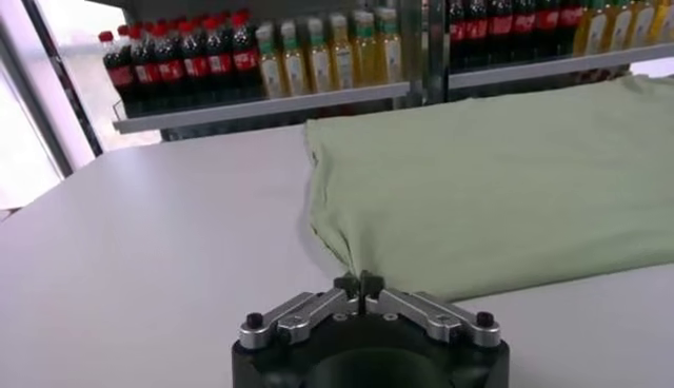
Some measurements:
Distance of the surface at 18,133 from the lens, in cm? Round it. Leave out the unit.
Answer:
169
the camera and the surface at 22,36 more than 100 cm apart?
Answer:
yes
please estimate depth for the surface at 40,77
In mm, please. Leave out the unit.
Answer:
1577
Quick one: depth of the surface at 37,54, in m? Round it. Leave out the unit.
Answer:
1.53
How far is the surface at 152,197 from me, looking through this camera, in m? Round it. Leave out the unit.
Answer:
0.33
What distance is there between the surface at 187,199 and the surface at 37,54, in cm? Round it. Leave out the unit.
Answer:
182
